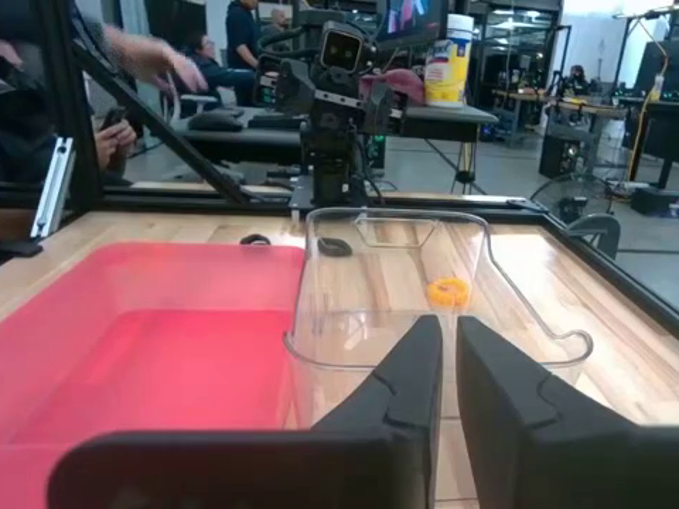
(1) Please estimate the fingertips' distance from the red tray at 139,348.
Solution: 14.7 inches
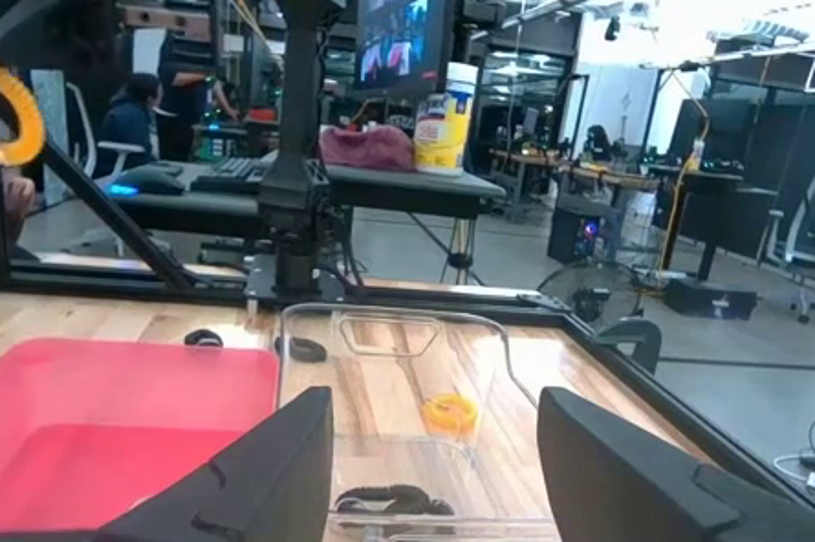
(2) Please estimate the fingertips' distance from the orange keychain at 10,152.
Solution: 11.2 inches
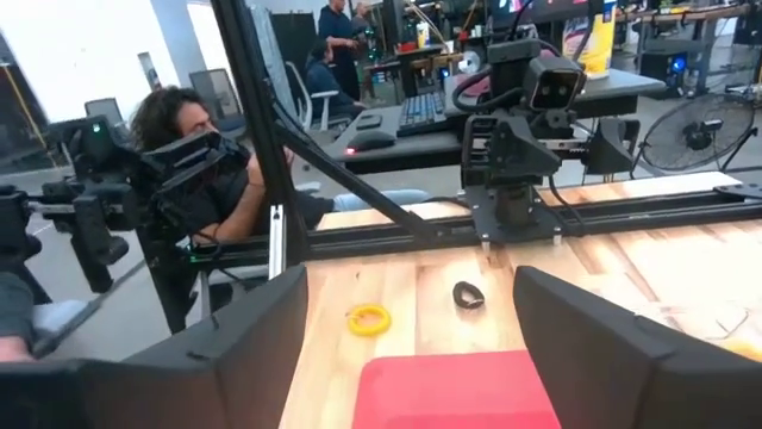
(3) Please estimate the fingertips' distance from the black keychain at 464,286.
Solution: 16.9 inches
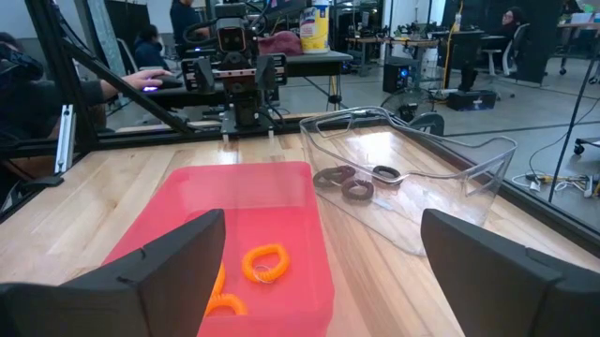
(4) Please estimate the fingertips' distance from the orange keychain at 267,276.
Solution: 9.1 inches
